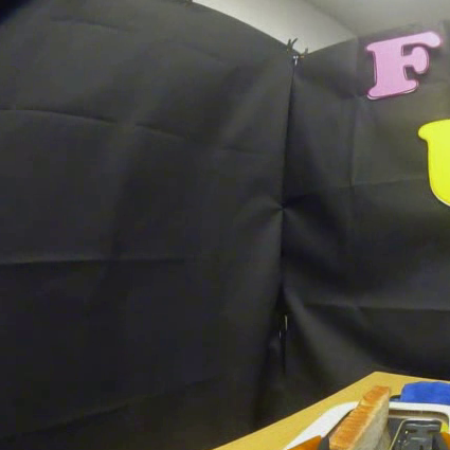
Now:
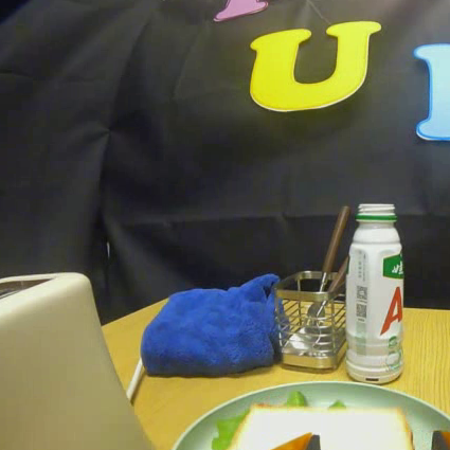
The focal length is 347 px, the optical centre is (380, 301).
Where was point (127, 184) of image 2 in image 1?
[310, 265]
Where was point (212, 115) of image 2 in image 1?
[396, 208]
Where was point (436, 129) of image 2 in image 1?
out of view
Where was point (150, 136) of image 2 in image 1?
[332, 221]
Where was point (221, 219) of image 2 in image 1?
[415, 307]
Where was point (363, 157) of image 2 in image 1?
out of view
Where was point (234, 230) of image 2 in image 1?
[428, 317]
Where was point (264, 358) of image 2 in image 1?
out of view
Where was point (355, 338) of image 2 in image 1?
out of view
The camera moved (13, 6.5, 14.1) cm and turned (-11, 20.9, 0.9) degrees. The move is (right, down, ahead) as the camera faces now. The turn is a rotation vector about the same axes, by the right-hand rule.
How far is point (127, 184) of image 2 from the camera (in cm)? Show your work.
In image 1: (310, 265)
Lens distortion: too large to triangulate
Estimated depth ≈ 72.4 cm
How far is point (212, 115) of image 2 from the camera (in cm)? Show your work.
In image 1: (396, 208)
Lens distortion: too large to triangulate
Estimated depth ≈ 65.6 cm
